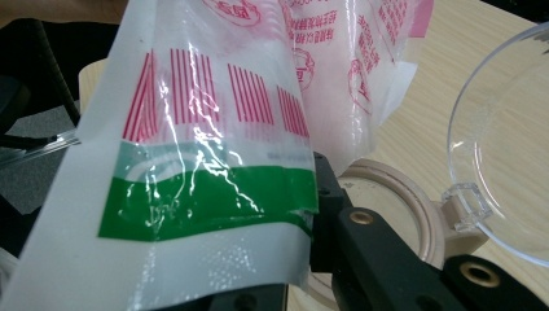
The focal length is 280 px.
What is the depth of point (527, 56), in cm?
10.6
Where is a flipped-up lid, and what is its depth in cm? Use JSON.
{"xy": [497, 132], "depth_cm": 27.7}
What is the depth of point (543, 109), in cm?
29.0
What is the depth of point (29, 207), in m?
1.042
